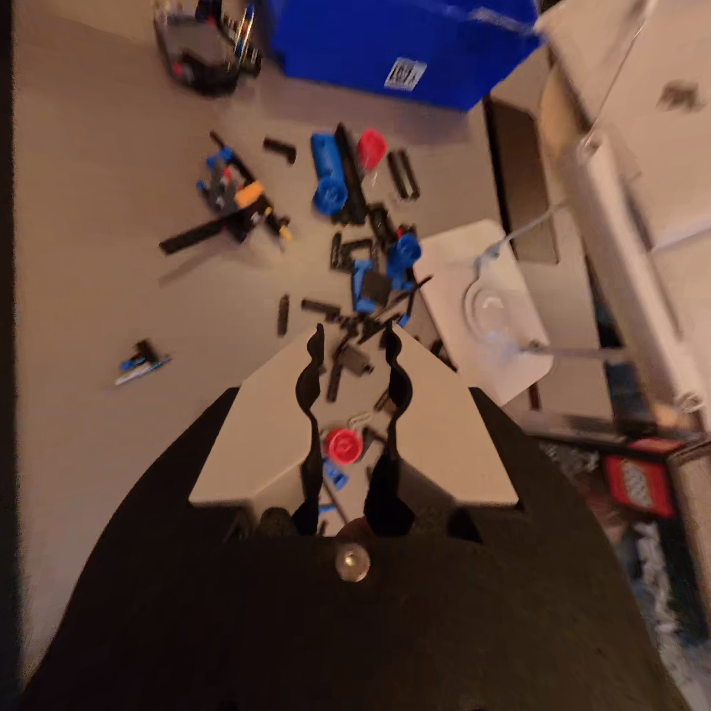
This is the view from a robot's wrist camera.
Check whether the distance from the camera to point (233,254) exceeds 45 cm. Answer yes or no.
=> no
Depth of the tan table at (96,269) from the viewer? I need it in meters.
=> Somewhere near 0.231 m.
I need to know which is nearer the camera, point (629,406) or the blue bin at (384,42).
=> It's the blue bin at (384,42).
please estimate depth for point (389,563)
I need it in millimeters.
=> I'd say 49 mm.
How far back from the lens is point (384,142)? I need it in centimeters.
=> Depth: 33.2 cm.
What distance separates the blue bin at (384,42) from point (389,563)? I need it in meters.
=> Somewhere around 0.424 m.
